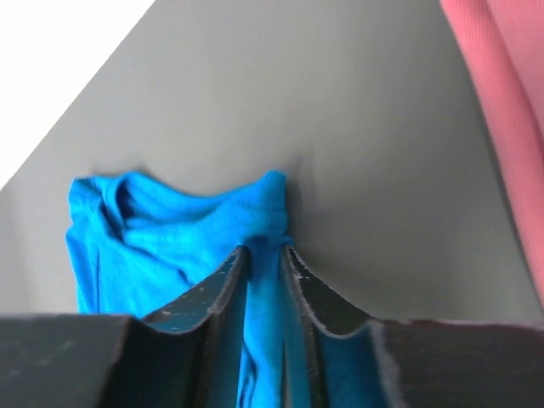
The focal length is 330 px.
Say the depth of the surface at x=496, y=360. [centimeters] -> Approx. 3.2 cm.
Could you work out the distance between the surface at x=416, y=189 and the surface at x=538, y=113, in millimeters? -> Approx. 39 mm.
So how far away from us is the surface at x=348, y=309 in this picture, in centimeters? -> Approx. 8.1 cm.
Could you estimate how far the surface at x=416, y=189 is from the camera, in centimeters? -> Approx. 11.0 cm.
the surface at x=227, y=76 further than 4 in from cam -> Yes.
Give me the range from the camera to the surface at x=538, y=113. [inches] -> Approx. 3.1 in.
